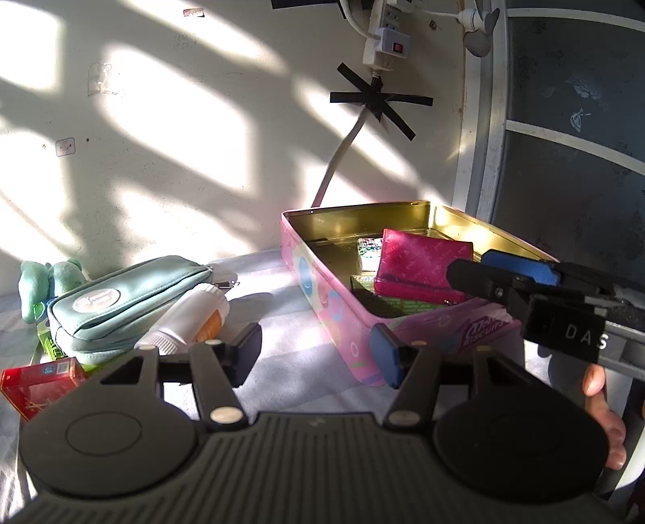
Input: Work out how far the spot at column 181, row 36 is from the camera's viewpoint. Report lengths in cm. Leave out the unit.
Output: 30.3
Input: Could you work out the distance between the spot at column 231, row 315 and the spot at column 249, row 381 (cm)? Leave out the unit.
Output: 10.3
Input: Is the spot at column 249, row 381 located more distant from the camera compared to the spot at column 185, row 178? Yes or no?
Output: No.
